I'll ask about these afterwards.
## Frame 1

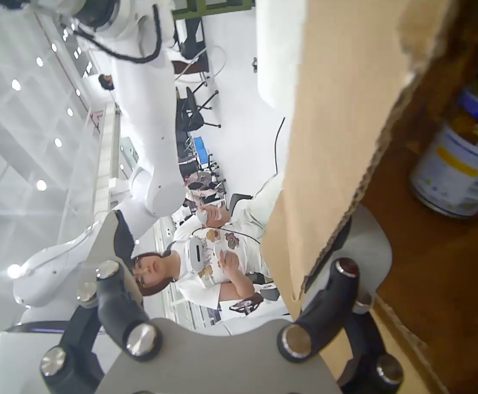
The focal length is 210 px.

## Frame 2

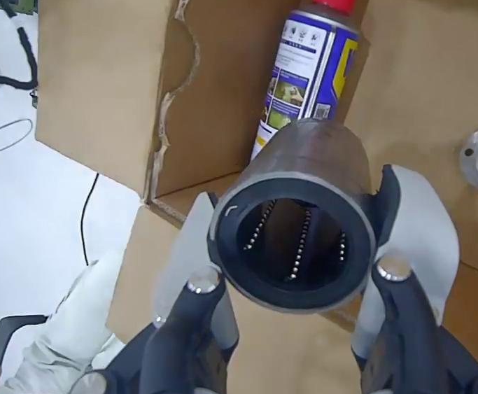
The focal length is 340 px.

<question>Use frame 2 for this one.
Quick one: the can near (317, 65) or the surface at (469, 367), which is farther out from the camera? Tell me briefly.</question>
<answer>It would be the can near (317, 65).</answer>
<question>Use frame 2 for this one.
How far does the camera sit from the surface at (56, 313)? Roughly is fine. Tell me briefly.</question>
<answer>Estimated at 0.9 m.</answer>
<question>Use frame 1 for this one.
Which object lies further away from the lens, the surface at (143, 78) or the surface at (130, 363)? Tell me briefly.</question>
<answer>The surface at (143, 78) is farther.</answer>
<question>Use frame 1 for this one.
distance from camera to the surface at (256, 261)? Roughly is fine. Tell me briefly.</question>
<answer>1.0 m.</answer>
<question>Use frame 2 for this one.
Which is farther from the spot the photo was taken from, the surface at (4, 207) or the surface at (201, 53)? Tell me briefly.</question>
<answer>The surface at (4, 207) sits farther back.</answer>
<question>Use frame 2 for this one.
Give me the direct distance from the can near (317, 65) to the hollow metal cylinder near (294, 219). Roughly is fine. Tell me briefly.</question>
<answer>approx 0.2 m</answer>
